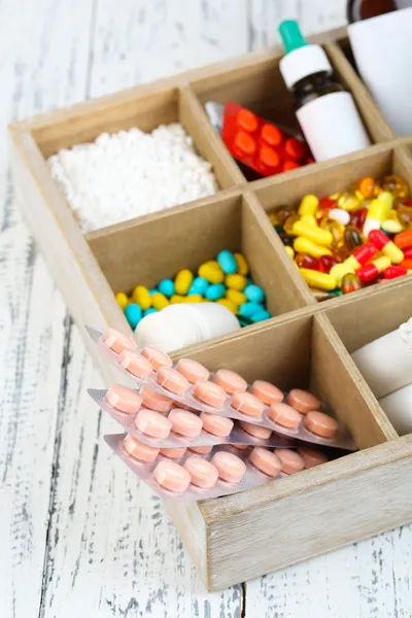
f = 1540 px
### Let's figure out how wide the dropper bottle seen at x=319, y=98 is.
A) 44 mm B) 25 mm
B

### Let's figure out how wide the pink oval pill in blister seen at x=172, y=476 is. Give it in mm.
10 mm

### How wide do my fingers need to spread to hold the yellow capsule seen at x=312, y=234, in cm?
0.6 cm

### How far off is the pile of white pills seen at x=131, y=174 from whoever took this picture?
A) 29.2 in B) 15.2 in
A

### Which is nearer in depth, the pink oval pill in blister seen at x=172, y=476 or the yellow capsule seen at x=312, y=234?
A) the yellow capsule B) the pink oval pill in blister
B

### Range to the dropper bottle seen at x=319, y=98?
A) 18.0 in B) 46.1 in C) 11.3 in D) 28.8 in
D

